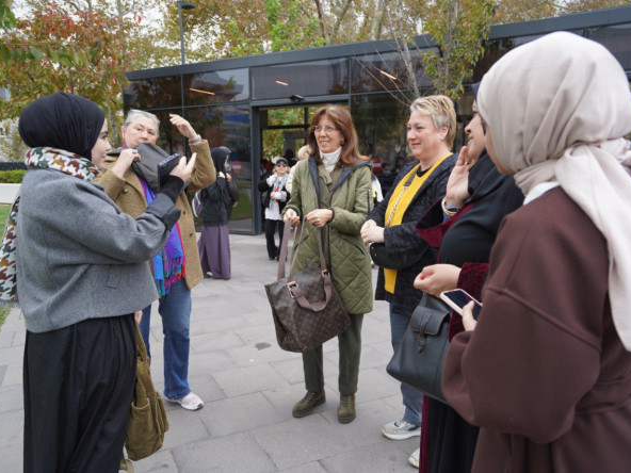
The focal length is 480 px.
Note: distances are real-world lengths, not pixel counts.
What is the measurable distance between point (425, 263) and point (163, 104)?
11132 millimetres

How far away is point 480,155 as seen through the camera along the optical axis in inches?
70.2

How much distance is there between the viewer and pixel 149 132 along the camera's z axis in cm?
289

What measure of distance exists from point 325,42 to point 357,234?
46.9 ft

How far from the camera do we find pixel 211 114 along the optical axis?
11607mm

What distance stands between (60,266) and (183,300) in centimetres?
141

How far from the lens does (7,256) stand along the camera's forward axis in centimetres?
194

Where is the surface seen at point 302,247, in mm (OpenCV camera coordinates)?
(-86, 72, 3088)

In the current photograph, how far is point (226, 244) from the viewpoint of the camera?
281 inches

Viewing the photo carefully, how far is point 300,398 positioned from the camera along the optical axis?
3.45 meters

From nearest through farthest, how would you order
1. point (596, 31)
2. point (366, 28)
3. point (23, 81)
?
point (596, 31) → point (23, 81) → point (366, 28)

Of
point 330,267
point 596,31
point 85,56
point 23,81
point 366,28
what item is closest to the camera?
point 330,267

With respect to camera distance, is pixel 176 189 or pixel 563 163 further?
pixel 176 189

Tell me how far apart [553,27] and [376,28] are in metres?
8.96

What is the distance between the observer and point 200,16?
21.3 meters

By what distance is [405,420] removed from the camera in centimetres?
292

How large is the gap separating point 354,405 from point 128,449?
5.08 feet

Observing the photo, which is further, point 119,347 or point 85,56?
point 85,56

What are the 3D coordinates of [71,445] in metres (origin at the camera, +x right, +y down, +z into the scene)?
(-0.94, 0.81, 1.84)

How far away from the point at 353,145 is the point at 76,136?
1738 mm

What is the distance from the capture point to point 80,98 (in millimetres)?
1854

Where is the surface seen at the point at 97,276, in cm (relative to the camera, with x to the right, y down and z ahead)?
(-83, 15, 182)

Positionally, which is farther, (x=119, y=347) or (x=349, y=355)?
(x=349, y=355)
